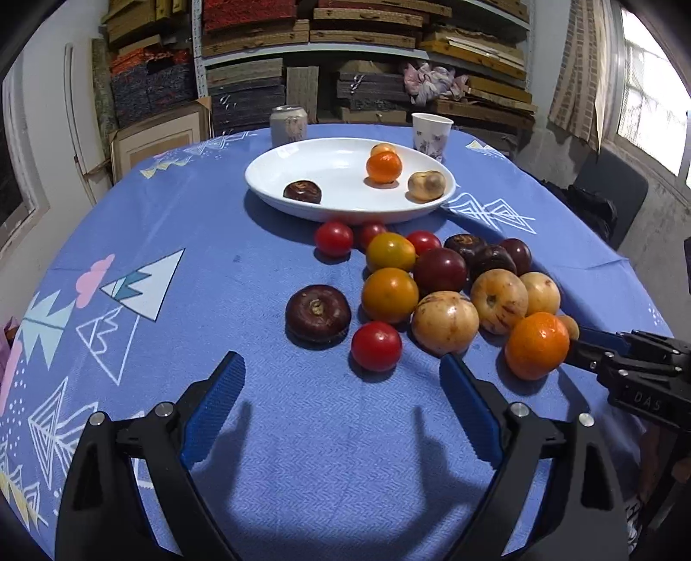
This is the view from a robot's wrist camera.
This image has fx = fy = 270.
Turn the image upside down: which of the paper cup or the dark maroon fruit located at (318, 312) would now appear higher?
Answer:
The dark maroon fruit.
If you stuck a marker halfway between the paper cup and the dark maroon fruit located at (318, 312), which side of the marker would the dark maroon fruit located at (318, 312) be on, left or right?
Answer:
Left.
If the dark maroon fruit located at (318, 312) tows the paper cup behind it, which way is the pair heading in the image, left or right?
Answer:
Left.
